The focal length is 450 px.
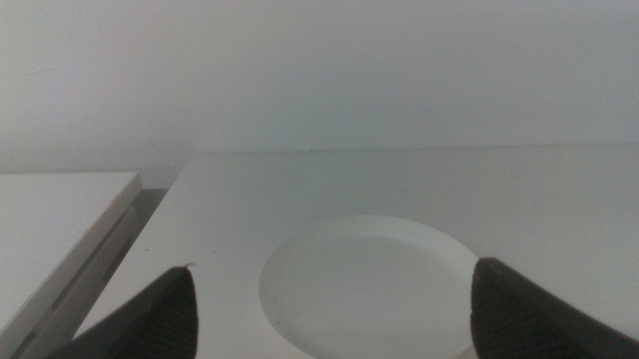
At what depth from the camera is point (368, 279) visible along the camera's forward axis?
0.385 metres

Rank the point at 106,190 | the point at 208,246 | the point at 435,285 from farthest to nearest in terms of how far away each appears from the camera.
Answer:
the point at 106,190, the point at 208,246, the point at 435,285

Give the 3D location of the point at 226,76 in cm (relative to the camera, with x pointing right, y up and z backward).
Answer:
(-13.0, 13.9, -59.7)

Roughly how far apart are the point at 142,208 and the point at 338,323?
0.385 meters

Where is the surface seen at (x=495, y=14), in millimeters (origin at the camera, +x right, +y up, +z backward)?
(210, 205, -556)

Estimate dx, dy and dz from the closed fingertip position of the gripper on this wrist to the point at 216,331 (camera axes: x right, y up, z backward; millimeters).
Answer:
(-84, -83, -219)

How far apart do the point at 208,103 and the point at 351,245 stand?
12.21 inches

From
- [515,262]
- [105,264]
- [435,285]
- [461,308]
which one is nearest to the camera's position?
[461,308]

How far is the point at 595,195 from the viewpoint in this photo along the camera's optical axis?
1.641ft

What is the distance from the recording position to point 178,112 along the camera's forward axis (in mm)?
622

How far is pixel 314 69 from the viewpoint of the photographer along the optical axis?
0.591 m

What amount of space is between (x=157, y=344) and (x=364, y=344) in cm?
25.1

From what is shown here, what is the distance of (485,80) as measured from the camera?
59.6 cm

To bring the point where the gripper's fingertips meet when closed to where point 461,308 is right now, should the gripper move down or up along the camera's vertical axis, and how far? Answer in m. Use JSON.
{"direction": "down", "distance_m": 0.069}

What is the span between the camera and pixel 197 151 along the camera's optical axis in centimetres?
65.0

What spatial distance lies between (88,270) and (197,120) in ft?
0.819

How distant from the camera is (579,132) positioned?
2.062 ft

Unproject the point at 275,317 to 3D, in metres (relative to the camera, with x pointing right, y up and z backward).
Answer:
(-0.038, -0.104, -0.345)

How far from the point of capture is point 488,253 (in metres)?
0.414

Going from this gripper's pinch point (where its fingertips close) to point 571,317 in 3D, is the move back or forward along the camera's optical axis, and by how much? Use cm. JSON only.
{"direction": "back", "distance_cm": 3.4}

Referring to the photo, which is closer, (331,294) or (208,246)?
(331,294)

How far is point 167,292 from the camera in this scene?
0.326 feet

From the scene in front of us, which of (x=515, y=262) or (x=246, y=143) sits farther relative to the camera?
(x=246, y=143)

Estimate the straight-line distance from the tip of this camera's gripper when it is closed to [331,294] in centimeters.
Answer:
25.9

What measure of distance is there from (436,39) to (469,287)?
336 millimetres

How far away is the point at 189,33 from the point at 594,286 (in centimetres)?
51.7
